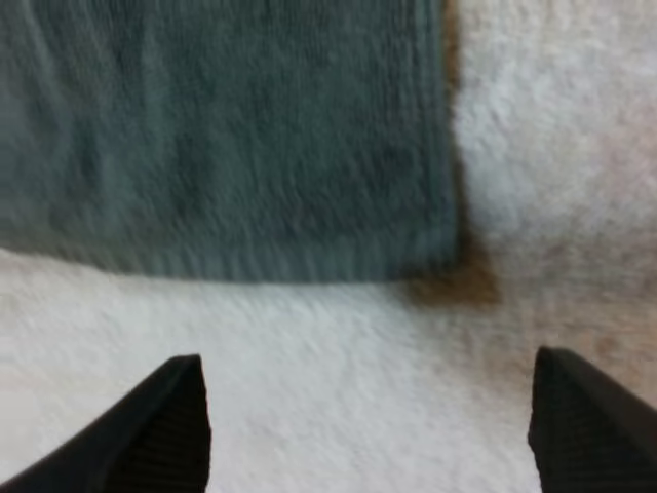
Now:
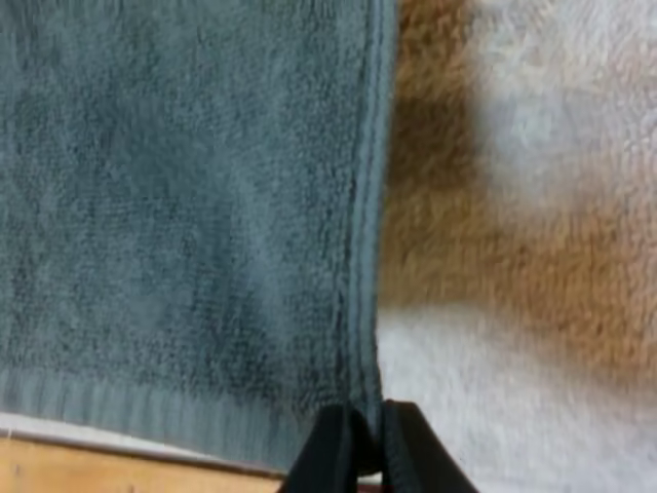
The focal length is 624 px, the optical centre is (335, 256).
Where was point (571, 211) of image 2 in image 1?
out of view
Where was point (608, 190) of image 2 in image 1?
out of view
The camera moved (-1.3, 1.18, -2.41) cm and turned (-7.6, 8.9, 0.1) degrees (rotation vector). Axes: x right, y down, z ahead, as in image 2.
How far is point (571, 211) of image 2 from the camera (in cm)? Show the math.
Match in image 1: out of view, so can't triangulate
Depth ≈ 17.5 cm
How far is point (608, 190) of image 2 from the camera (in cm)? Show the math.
Match in image 1: out of view, so can't triangulate
Depth ≈ 17.0 cm
